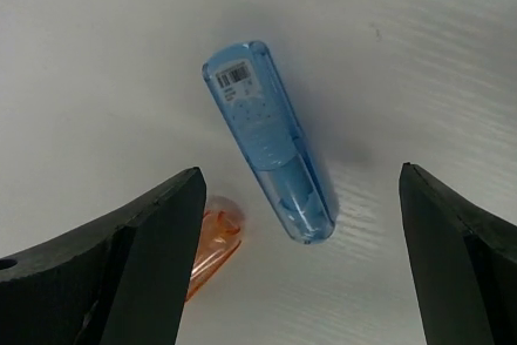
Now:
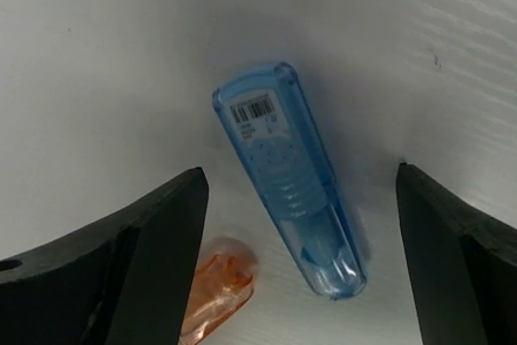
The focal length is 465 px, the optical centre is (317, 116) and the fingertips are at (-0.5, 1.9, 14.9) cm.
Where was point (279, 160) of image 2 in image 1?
[255, 117]
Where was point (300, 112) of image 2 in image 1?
[271, 76]
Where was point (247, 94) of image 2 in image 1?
[228, 63]
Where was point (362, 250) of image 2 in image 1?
[329, 197]
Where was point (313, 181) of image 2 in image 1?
[284, 134]
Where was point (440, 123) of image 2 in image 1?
[385, 83]
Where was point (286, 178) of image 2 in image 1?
[261, 132]
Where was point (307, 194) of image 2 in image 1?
[279, 145]
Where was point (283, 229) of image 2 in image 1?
[261, 179]
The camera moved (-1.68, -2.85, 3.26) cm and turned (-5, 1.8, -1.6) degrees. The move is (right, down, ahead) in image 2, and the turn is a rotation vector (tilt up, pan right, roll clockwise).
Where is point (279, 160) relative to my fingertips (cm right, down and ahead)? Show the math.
Match in image 1: (255, 117)
Lens distortion: small
Without the rotation = (255, 117) rotated by (5, -1.8, 1.6) degrees = (240, 74)
Shift in y = 74 - 160 = -86 px
Pixels from centre = 74 - 116 = -42 px
Depth = (focal length * move down - pixels from centre * move ahead) / shift = (465 * (-2.85) - (-42) * 3.26) / (-86) = (-1325.25 - (-136.92)) / (-86) = -1188.33 / (-86) = 13.8 cm
Right of the camera = (x - centre x) * depth / focal length = (279 - 317) * 13.8 / 465 = -1.1 cm
Down from the camera = (y - centre y) * depth / focal length = (160 - 116) * 13.8 / 465 = 1.3 cm
From the fingertips = (right, down, depth) - fingertips = (-1.1, 1.3, 13.8) - (-0.5, 1.9, 14.9) = (-0.6, -0.6, -1.1) cm
Would closing now pinch that exact spot? maybe
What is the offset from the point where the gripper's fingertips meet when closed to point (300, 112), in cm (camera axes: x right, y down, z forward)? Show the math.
Match in image 1: (271, 76)
Lens distortion: small
Without the rotation = (271, 76) rotated by (5, -1.8, 1.6) degrees = (257, 33)
Shift in y = 33 - 112 = -79 px
Pixels from centre = 33 - 116 = -83 px
Depth = (focal length * move down - pixels from centre * move ahead) / shift = (465 * (-2.85) - (-83) * 3.26) / (-79) = (-1325.25 - (-270.58)) / (-79) = -1054.67 / (-79) = 13.4 cm
Right of the camera = (x - centre x) * depth / focal length = (300 - 317) * 13.4 / 465 = -0.5 cm
Down from the camera = (y - centre y) * depth / focal length = (112 - 116) * 13.4 / 465 = -0.1 cm
From the fingertips = (right, down, depth) - fingertips = (-0.5, -0.1, 13.4) - (-0.5, 1.9, 14.9) = (0.0, -2.0, -1.5) cm
Would closing now pinch that exact spot? no
